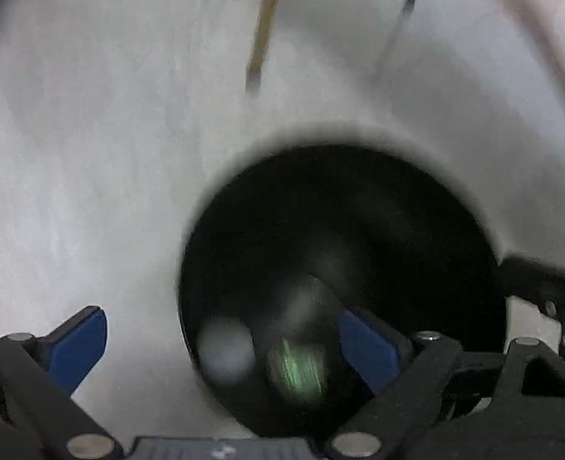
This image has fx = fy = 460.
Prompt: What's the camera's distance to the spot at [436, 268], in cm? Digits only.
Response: 32.8

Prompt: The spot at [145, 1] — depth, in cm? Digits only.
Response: 71.1

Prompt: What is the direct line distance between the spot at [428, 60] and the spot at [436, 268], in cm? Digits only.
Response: 57.7

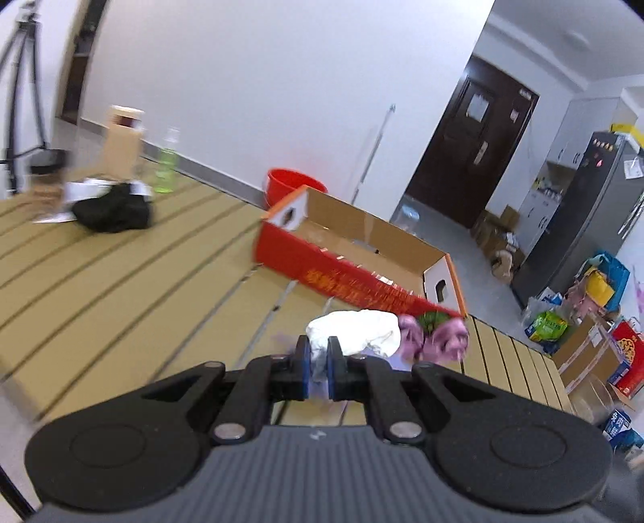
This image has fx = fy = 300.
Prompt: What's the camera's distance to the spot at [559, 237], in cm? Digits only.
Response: 191.7

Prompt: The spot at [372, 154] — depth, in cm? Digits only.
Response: 149.3

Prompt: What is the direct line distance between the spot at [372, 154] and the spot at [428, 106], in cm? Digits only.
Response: 40.7

